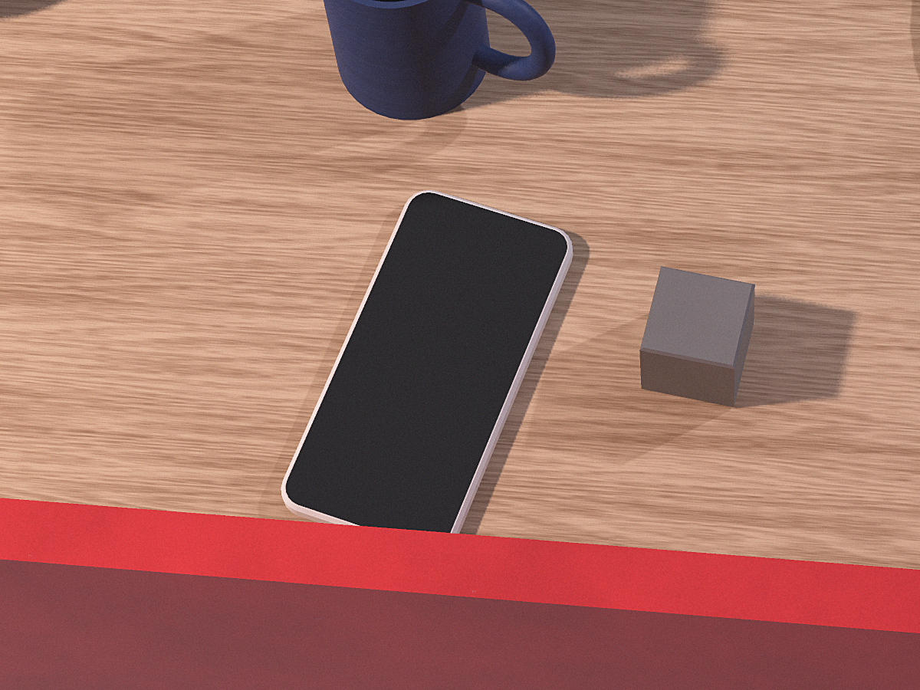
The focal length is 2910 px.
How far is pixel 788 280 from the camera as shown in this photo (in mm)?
1175

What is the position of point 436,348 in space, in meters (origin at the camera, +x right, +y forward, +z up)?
(-0.009, 1.164, -0.001)

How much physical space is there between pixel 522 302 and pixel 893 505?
0.553ft

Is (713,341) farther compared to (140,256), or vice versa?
(140,256)

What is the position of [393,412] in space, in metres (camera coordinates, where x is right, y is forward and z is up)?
(-0.026, 1.154, -0.027)

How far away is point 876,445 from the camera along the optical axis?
1.14 meters

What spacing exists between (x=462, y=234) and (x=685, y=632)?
341mm

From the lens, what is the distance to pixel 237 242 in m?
1.20

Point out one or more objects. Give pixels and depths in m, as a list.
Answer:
- phone (428,368): 1.161 m
- block (697,336): 1.126 m

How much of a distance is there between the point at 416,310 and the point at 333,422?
0.192ft

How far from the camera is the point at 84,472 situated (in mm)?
1162

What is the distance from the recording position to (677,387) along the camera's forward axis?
1.15 m

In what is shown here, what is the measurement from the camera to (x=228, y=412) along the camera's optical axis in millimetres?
1168

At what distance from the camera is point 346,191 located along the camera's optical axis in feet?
3.96

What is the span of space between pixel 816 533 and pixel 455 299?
0.569 feet

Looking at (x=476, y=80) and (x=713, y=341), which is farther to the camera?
(x=476, y=80)

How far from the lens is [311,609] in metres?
0.90
